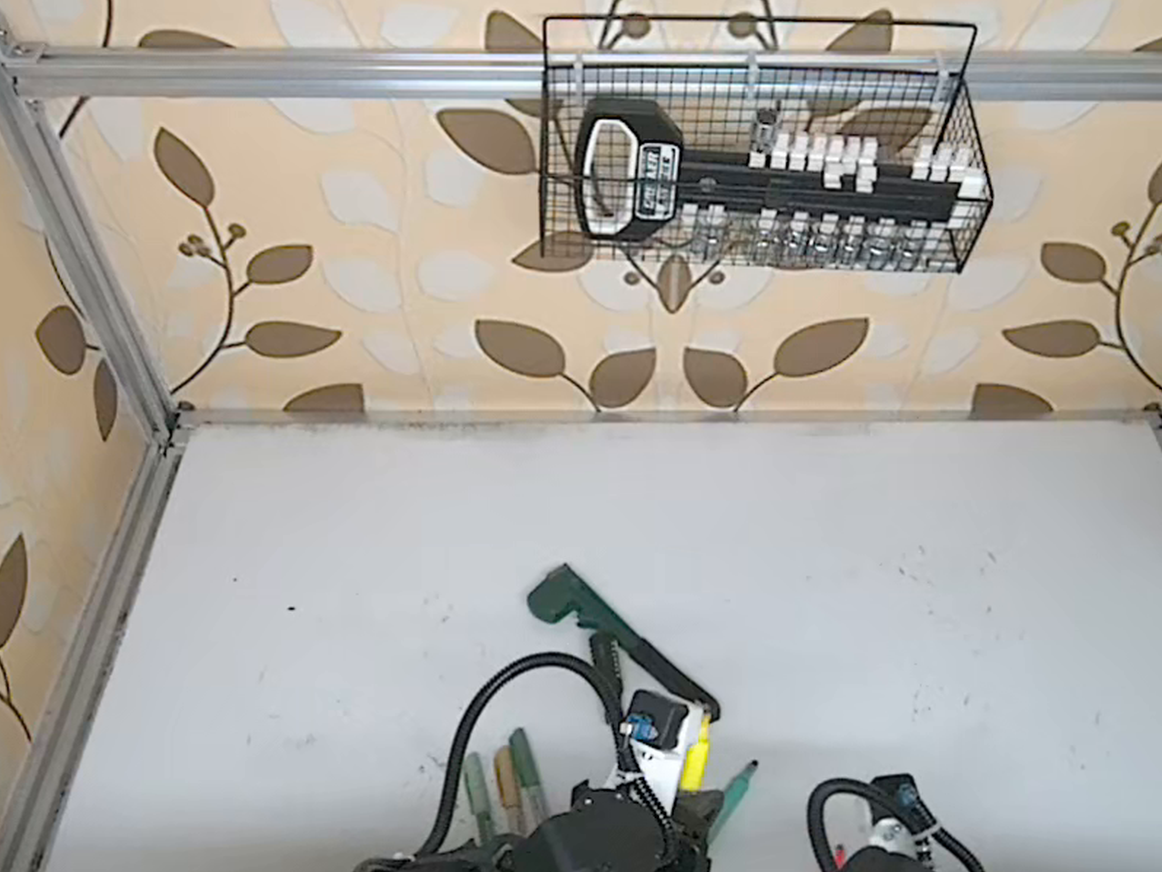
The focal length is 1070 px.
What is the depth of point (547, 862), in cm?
57.3
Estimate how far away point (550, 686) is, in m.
0.72
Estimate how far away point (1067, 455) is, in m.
1.20
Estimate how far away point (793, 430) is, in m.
1.21
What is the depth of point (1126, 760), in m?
0.95
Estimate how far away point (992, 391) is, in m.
1.24
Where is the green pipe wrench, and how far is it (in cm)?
(563, 595), 105.5 cm
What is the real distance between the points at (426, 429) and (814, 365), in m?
0.45
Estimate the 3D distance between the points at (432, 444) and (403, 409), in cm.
7.0
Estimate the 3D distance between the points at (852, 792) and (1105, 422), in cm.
73.4
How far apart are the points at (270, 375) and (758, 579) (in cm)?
60.0
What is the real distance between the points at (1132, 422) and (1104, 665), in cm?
33.4
